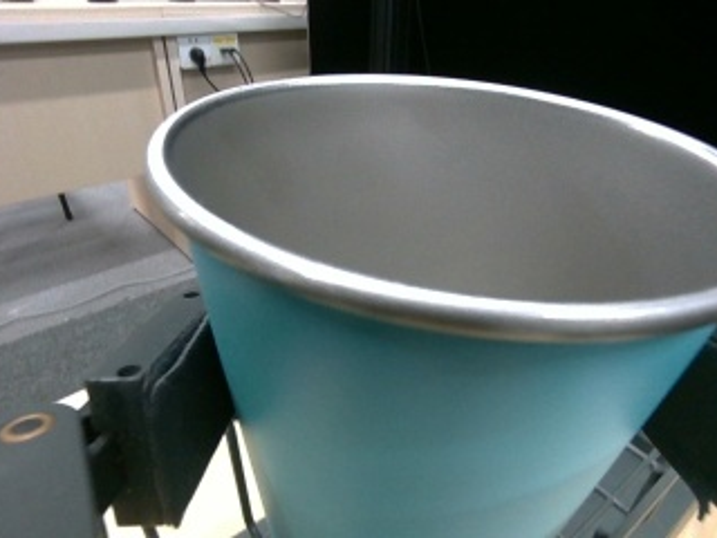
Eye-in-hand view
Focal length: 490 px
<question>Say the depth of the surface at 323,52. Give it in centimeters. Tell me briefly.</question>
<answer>The camera is separated from the surface at 323,52 by 127.3 centimeters.</answer>
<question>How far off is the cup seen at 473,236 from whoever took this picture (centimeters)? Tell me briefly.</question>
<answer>The distance between the lens and the cup seen at 473,236 is 12.0 centimeters.</answer>
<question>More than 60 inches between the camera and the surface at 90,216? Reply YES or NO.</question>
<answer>YES</answer>
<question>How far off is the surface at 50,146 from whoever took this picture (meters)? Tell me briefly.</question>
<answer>In this image, the depth of the surface at 50,146 is roughly 1.266 meters.</answer>
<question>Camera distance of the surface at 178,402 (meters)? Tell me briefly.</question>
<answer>The camera sees the surface at 178,402 at a depth of 0.073 meters.</answer>
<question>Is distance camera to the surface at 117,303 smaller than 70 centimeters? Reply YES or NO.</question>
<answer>NO</answer>
